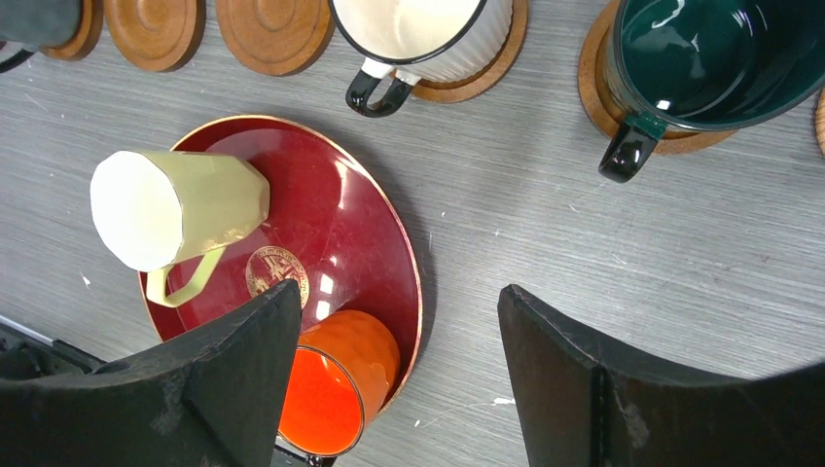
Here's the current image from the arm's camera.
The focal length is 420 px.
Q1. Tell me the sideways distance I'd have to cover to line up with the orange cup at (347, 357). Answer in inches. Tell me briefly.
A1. I'd say 1.5 inches to the left.

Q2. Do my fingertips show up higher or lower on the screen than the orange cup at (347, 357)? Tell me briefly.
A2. The fingertips are higher in the picture.

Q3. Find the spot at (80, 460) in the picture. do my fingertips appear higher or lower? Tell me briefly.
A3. In the picture, the fingertips appear higher than the spot at (80, 460).

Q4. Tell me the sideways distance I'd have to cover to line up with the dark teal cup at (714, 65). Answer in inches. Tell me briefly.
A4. I'd say 7.3 inches to the right.

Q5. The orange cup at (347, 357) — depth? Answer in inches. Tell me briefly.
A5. The camera is 11.8 inches from the orange cup at (347, 357).

